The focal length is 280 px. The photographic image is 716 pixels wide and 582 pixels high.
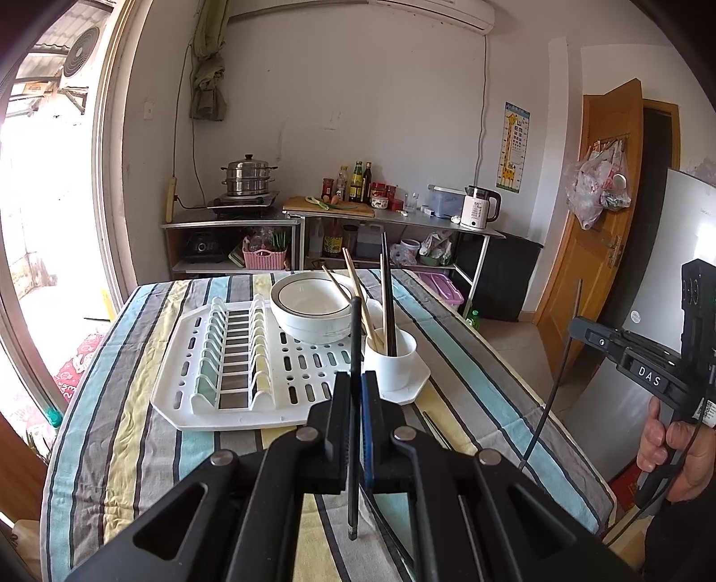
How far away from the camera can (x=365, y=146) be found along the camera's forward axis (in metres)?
1.46

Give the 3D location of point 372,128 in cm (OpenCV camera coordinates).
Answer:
(11.1, -108.2, 141.3)

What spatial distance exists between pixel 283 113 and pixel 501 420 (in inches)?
69.27

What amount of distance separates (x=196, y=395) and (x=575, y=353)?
1781 millimetres

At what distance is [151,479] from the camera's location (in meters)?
0.20

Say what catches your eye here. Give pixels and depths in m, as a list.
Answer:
- small white ceramic cup (392,363): 0.333 m
- white plastic slotted drying rack (215,403): 0.299 m
- counter (134,403): 0.274 m

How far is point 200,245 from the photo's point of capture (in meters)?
1.29

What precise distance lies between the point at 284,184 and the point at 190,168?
0.60 meters

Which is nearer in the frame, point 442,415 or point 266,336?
point 442,415

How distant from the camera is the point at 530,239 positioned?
5.999ft

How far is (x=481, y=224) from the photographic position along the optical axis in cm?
131.6

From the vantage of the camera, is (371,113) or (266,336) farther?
(371,113)

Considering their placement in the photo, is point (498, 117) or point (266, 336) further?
point (498, 117)

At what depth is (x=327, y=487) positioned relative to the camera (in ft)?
0.21

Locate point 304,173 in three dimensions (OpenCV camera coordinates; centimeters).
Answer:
(-29.7, -81.0, 150.9)

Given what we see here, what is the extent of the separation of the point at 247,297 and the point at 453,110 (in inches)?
68.05

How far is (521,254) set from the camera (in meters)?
1.70

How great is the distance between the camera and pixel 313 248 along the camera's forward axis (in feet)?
5.27
